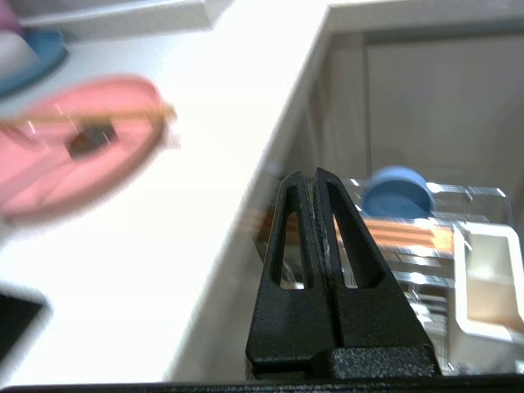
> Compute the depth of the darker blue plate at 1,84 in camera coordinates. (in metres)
0.524 m
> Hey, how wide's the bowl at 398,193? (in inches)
4.0 in
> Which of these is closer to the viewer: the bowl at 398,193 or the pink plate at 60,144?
The pink plate
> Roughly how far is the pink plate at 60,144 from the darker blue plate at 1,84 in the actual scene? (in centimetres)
29.0 cm
